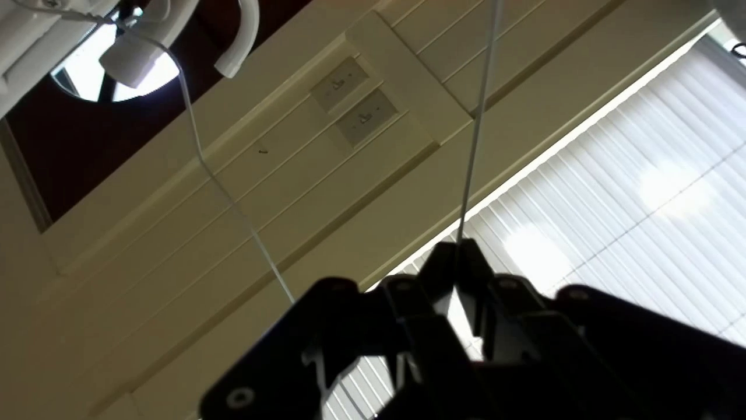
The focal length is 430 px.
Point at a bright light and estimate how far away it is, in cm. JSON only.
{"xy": [534, 252], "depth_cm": 74.6}
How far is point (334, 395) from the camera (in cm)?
9.9
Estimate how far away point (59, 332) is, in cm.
95.0
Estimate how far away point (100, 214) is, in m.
0.970
